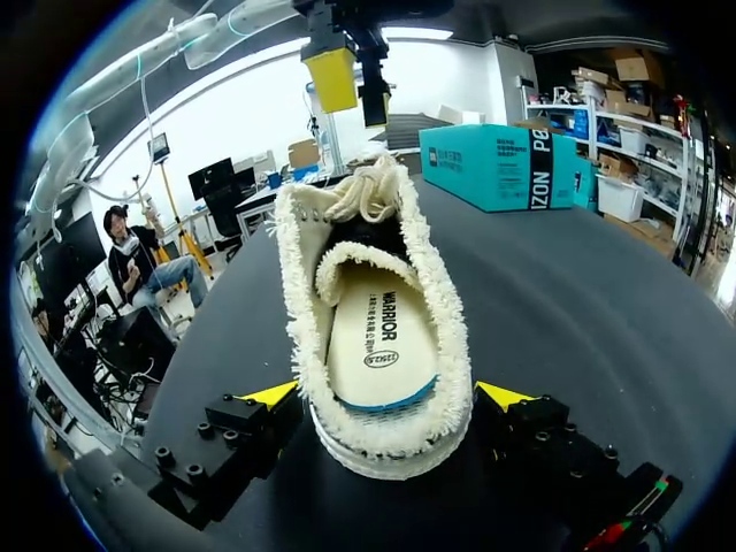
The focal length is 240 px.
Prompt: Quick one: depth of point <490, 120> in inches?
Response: I'd estimate 98.4 inches.

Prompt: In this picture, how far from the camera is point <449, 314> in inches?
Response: About 3.1 inches from the camera.

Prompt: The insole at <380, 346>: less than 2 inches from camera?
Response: No

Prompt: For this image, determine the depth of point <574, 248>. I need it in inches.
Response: The depth is 9.2 inches.

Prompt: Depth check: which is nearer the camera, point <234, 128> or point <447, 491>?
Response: Pretty sure it's point <447, 491>.

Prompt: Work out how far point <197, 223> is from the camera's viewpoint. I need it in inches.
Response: That's 102.3 inches.

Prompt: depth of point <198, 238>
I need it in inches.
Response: Depth: 106.7 inches.

